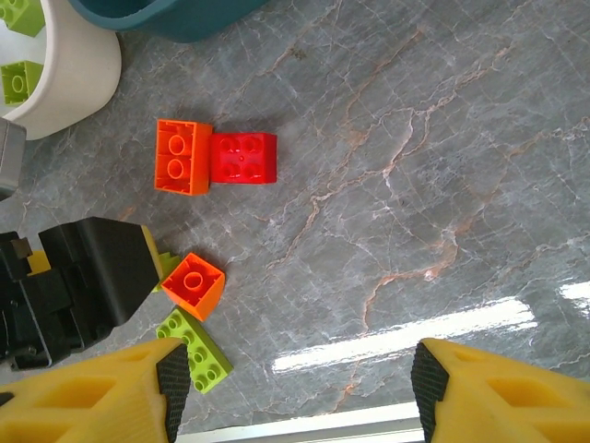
Operator: Point to an orange brick, then give the depth in meters.
Robot: (182, 157), 0.243 m
